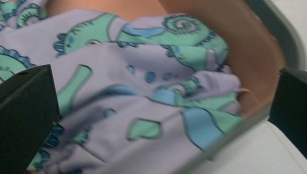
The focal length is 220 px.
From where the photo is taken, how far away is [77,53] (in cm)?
12.3

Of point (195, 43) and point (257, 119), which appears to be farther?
point (195, 43)

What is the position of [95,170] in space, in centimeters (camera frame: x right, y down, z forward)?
(-2.6, 3.7, 9.5)

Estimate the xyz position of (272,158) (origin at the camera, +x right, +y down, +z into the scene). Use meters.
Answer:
(0.103, 0.062, 0.191)

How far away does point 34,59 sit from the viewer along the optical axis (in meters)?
0.130

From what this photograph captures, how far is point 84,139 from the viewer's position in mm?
99

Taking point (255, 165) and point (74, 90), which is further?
point (255, 165)

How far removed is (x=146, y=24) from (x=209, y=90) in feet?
0.230

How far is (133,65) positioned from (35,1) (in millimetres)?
98

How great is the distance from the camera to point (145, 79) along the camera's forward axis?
0.144 meters

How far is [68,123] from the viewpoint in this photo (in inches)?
4.45

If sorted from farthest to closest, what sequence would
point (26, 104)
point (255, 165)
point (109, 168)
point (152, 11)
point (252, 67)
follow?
point (152, 11), point (255, 165), point (252, 67), point (109, 168), point (26, 104)

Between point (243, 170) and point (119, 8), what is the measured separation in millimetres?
189

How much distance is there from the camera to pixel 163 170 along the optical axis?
0.093 metres

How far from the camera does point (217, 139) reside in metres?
0.101

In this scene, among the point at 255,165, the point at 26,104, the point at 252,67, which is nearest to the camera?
the point at 26,104

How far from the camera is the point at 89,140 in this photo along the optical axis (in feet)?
0.325

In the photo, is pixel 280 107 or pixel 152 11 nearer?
pixel 280 107

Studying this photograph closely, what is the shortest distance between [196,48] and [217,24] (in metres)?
0.038

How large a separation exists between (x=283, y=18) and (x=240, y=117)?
0.067 m

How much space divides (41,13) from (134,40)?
3.32 inches

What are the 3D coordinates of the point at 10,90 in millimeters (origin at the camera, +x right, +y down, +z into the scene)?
(-43, 1, 65)

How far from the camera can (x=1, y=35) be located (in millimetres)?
131
